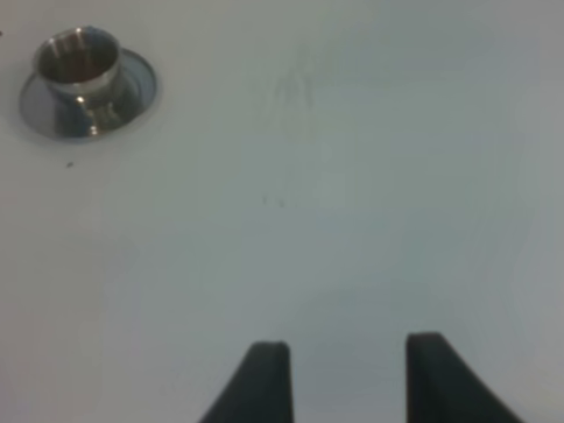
Please compute the straight-line distance between the surface at (395,324) and the surface at (526,178). Report lengths in centimetres. Format: JSON

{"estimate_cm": 14.8}

Taking the surface at (190,337) as the reference, how far behind it is the surface at (176,194) in depth? Report lengths in centimetres. Format: JSON

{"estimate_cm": 6.7}

For this image, determine the depth of the surface at (161,288). Report lengths in centimetres. Format: JSON

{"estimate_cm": 43.9}

Which is at less depth: the surface at (199,60) or the surface at (395,324)? Format: JSON

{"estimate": "surface at (395,324)"}

Where along the depth axis is the surface at (16,300), counting from the camera? Report lengths in centimetres. Format: JSON

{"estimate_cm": 43.9}

